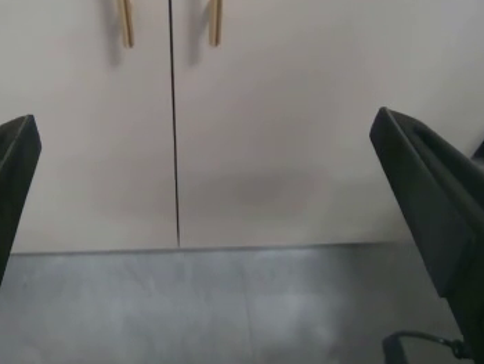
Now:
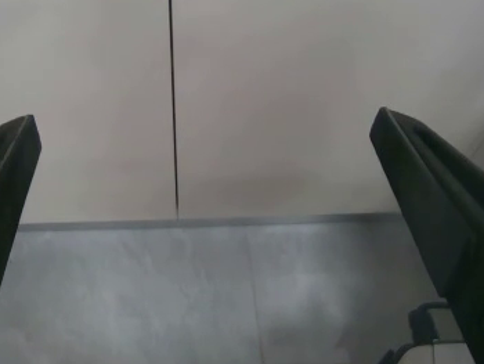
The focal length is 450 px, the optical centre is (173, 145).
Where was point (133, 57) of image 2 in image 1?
[140, 120]
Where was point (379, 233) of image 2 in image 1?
[364, 257]
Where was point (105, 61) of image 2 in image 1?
[116, 123]
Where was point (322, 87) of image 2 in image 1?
[306, 142]
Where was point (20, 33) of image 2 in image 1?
[42, 102]
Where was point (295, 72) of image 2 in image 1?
[282, 131]
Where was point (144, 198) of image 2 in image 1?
[148, 231]
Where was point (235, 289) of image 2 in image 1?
[231, 311]
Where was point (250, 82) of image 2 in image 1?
[243, 138]
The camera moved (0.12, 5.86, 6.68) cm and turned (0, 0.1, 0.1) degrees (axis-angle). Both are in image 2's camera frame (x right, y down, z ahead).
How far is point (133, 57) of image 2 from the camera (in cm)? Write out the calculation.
Match in image 1: (140, 120)
Lens distortion: small
With the camera's turn undone = (140, 120) rotated by (0, -0.1, -0.1) degrees = (139, 120)
Parallax in y = 120 - 57 = 63 px
Pixels from centre = 120 - 145 = -25 px
Depth = (focal length * move down - pixels from centre * move ahead) / parallax = (450 * 5.86 - (-25) * 6.68) / 63 = (2637 - (-167)) / 63 = 2804 / 63 = 44.5 cm
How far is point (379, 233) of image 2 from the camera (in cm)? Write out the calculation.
Match in image 1: (364, 257)
Lens distortion: small
With the camera's turn undone = (364, 257) rotated by (0, -0.1, -0.1) degrees = (363, 257)
Parallax in y = 257 - 233 = 24 px
Pixels from centre = 257 - 145 = 112 px
Depth = (focal length * move down - pixels from centre * move ahead) / parallax = (450 * 5.86 - 112 * 6.68) / 24 = (2637 - 748.16) / 24 = 1888.84 / 24 = 78.7 cm
